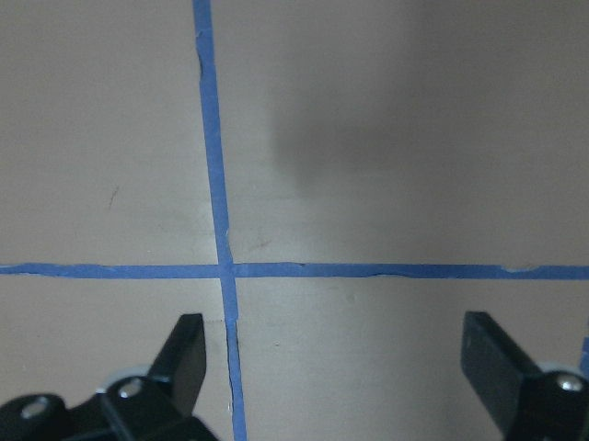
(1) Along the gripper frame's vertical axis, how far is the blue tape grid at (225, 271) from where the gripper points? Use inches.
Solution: It's 0.9 in down in the gripper's frame.
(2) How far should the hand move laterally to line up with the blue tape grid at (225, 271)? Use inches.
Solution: 2.6 in left, approximately.
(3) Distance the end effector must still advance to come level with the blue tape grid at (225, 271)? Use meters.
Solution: Estimated 0.124 m.
